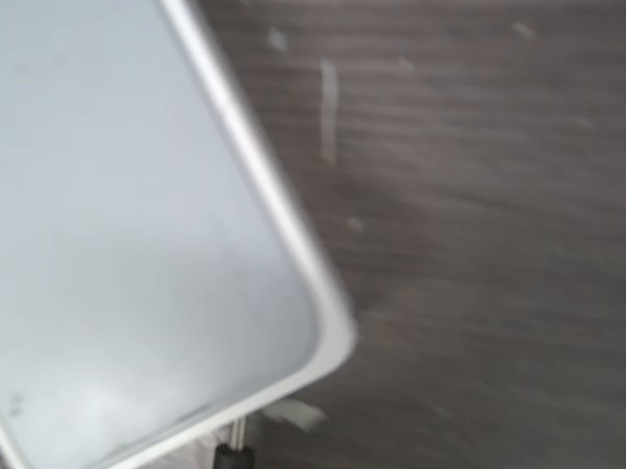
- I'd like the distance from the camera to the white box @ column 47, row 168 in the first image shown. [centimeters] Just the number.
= 6.9
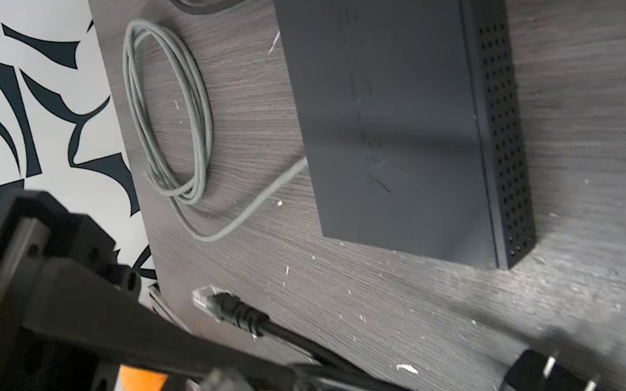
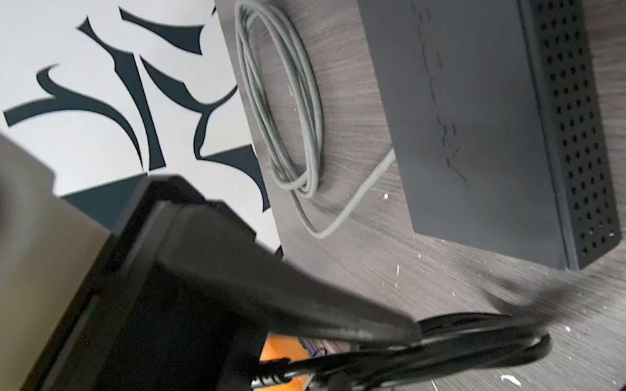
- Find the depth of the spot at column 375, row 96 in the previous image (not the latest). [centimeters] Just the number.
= 18.6
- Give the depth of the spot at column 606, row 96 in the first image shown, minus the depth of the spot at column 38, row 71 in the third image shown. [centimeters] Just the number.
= -55.0
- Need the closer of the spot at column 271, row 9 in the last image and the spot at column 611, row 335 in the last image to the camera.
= spot at column 611, row 335 in the last image
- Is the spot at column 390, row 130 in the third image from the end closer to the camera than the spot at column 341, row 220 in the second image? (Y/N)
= Y
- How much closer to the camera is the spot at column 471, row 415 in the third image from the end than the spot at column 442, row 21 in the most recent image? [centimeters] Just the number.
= 6.4
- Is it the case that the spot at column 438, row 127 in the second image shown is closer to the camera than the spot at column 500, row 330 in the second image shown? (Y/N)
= Y
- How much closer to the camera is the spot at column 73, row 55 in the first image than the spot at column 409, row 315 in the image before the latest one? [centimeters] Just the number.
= 18.0
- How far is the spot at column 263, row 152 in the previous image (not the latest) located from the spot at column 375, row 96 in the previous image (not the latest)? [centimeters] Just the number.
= 14.1
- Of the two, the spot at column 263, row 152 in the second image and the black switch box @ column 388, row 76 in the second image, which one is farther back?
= spot at column 263, row 152 in the second image
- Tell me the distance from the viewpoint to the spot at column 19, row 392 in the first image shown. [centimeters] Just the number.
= 7.1
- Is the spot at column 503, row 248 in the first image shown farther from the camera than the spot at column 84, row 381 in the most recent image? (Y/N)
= N
